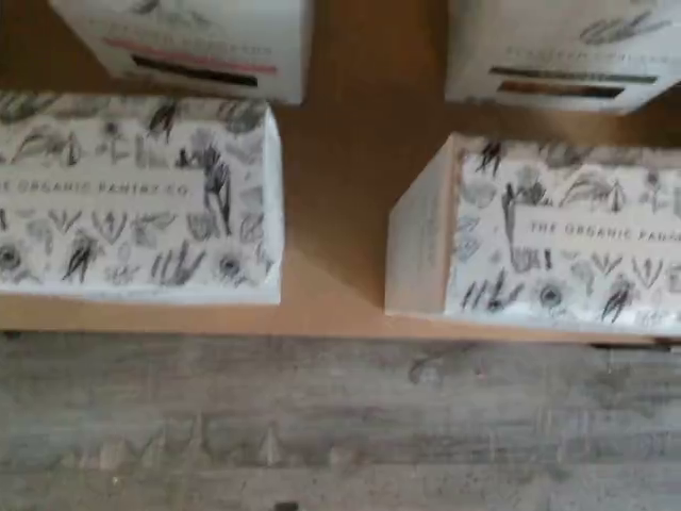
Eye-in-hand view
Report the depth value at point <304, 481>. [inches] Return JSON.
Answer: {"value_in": 17.9}
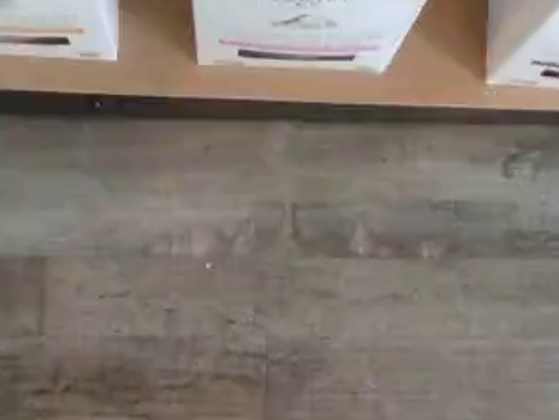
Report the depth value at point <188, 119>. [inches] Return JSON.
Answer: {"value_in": 30.4}
